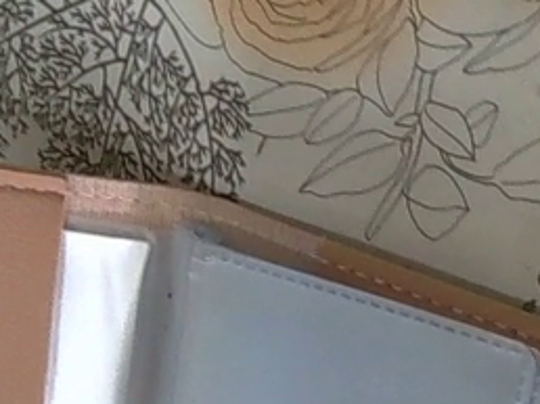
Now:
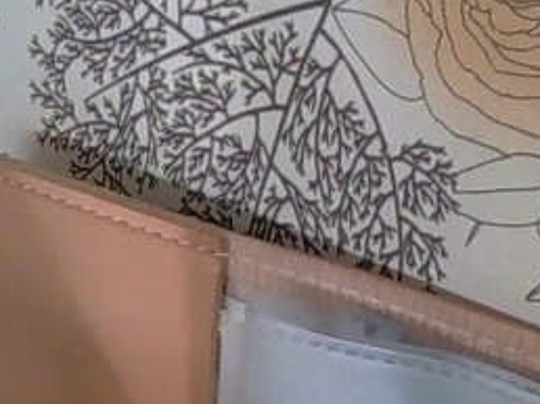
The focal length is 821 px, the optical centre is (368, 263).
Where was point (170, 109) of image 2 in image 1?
[37, 67]
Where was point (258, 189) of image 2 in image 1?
[107, 126]
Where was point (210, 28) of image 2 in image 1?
[67, 0]
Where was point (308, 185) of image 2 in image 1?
[144, 119]
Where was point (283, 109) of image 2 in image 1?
[124, 61]
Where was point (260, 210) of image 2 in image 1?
[109, 143]
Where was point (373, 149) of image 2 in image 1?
[190, 87]
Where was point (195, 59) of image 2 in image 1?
[56, 25]
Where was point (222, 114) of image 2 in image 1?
[78, 68]
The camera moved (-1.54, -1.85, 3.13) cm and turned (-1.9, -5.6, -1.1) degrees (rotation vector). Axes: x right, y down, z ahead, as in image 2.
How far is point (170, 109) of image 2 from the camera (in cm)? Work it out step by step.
Match in image 1: (37, 67)
Lens distortion: small
Without the rotation = (37, 67) rotated by (1.9, 5.6, 1.1) degrees = (129, 40)
Shift in y = 40 − 109 = -69 px
Pixels from centre = 40 − 263 = -223 px
Depth = (focal length × move down − pixels from centre × move ahead) ÷ shift = (821 × (-1.85) − (-223) × 3.13) ÷ (-69) = (-1518.85 − (-697.99)) ÷ (-69) = -820.86 ÷ (-69) = 11.9 cm
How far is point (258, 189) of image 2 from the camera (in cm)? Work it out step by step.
Match in image 1: (107, 126)
Lens distortion: small
Without the rotation = (107, 126) rotated by (1.9, 5.6, 1.1) degrees = (195, 98)
Shift in y = 98 − 189 = -91 px
Pixels from centre = 98 − 263 = -165 px
Depth = (focal length × move down − pixels from centre × move ahead) ÷ shift = (821 × (-1.85) − (-165) × 3.13) ÷ (-91) = (-1518.85 − (-516.45)) ÷ (-91) = -1002.4 ÷ (-91) = 11.0 cm
